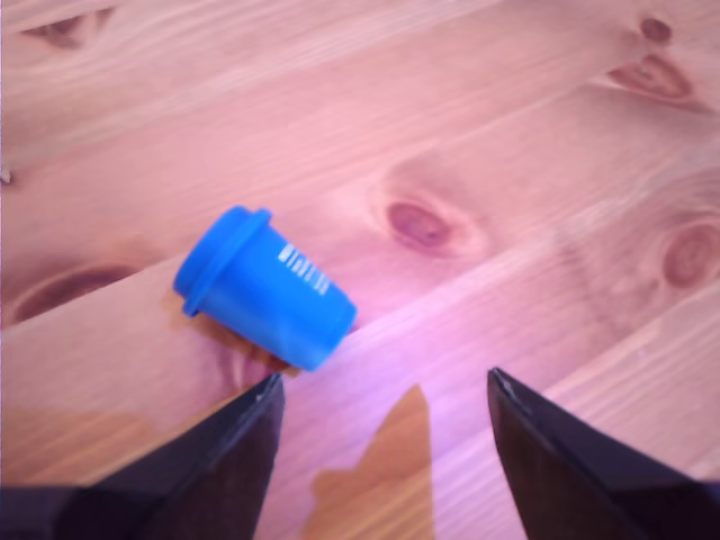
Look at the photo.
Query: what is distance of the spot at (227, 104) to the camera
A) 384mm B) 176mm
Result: B)
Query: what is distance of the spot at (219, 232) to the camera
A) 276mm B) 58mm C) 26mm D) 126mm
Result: D)
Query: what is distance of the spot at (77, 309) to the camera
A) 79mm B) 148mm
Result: B)
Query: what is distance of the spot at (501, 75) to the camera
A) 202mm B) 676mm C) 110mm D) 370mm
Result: A)
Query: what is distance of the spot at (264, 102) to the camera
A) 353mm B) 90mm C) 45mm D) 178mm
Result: D)
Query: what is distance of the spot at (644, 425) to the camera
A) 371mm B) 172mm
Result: B)
